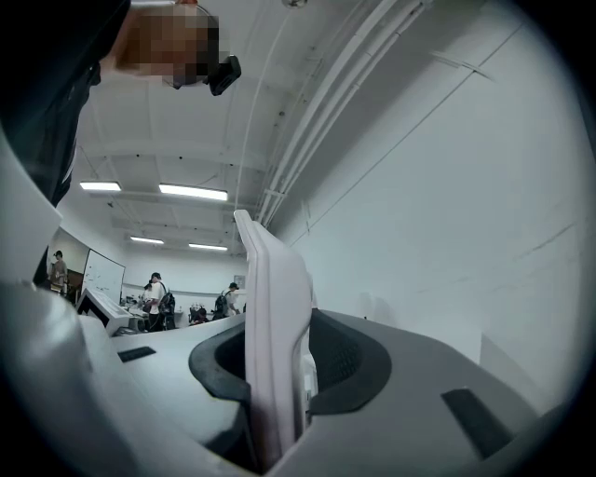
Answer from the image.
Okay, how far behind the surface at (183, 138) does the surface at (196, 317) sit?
1.59 metres.
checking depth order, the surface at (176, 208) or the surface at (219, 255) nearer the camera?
The surface at (176, 208) is closer.
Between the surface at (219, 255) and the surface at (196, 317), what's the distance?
2.39 metres or so.
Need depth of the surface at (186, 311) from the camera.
The surface at (186, 311) sits about 3.78 metres away.
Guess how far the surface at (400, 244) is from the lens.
Roughly 0.88 metres.
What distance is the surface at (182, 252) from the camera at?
4.38 metres, roughly.
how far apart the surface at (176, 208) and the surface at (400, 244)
Straight line: 4.69 metres.
